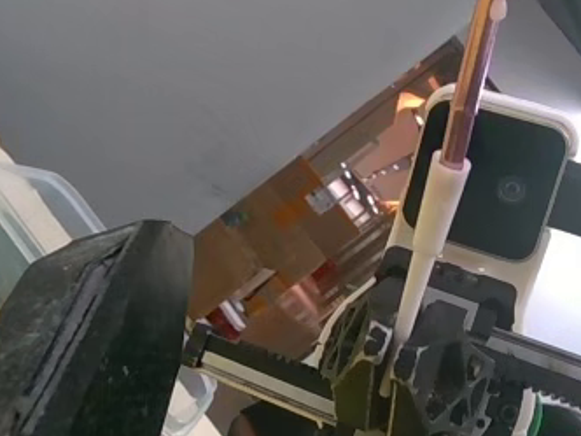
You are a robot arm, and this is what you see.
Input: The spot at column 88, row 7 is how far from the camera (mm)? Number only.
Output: 769
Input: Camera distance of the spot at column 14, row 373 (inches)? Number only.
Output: 2.6
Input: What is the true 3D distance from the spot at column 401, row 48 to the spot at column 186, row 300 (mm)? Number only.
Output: 818
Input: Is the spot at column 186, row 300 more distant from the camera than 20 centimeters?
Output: no
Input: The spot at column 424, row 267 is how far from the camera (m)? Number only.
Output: 0.110
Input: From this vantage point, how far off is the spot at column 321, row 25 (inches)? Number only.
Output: 32.8
